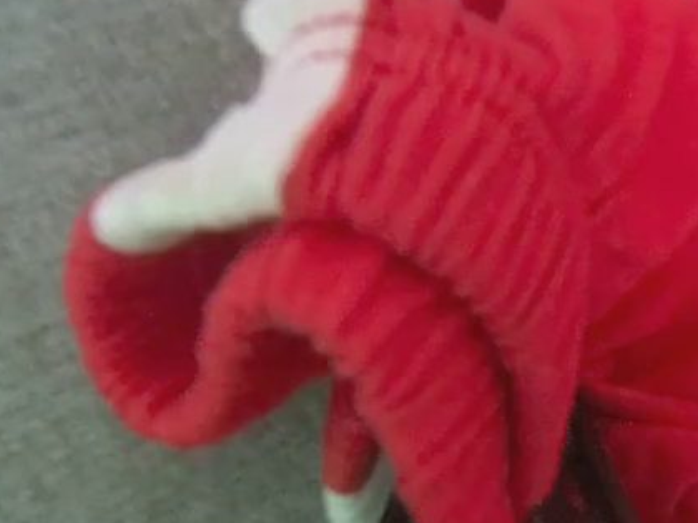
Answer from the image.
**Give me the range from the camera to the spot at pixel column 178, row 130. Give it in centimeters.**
10.2 centimeters

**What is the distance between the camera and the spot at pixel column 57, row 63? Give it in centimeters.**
10.2 centimeters

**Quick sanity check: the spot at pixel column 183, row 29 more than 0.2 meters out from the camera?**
No

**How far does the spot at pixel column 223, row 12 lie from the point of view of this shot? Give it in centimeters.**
10.5 centimeters

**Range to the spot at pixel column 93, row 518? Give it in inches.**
3.7 inches

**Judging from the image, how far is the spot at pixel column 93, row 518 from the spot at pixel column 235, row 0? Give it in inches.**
2.4 inches

